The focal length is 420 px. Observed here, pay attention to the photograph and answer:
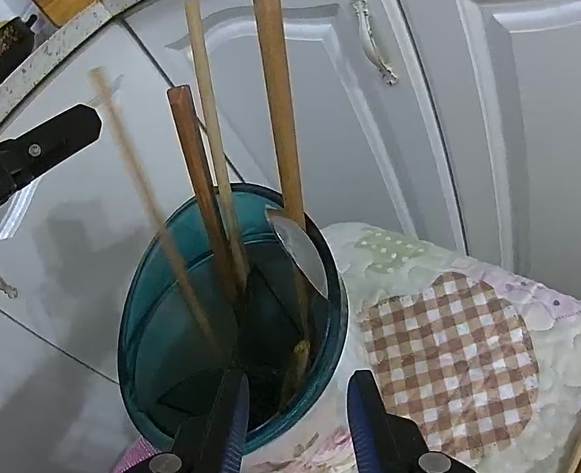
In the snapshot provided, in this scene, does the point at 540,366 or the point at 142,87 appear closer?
the point at 540,366

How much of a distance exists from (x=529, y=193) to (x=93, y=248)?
63.4 cm

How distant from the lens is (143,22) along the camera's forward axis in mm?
559

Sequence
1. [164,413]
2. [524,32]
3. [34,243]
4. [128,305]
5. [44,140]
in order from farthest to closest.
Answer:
[34,243]
[524,32]
[128,305]
[164,413]
[44,140]

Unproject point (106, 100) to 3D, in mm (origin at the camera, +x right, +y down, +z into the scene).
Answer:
(-288, -220, 595)

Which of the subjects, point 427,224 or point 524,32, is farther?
point 427,224

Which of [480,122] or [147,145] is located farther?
[147,145]

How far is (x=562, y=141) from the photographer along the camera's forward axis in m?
0.346

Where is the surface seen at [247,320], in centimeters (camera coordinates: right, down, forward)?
(-2.3, 4.5, 22.3)

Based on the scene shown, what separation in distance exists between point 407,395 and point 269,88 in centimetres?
19.6

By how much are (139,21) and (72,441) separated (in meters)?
0.738

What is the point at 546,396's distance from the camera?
19.7cm

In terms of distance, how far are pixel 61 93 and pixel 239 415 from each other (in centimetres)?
60.5

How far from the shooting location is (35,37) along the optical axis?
0.780 metres

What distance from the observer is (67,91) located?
54.4 cm

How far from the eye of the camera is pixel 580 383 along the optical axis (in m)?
0.190

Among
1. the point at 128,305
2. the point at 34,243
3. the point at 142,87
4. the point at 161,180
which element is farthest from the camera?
the point at 161,180

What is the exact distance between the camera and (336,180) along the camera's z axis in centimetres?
66.0

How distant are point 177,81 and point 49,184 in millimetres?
268

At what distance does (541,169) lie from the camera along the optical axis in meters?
0.393

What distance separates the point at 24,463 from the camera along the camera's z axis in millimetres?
563

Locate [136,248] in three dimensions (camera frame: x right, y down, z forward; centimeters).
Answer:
(-26.7, 1.7, 69.6)

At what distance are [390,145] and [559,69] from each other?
0.250 m
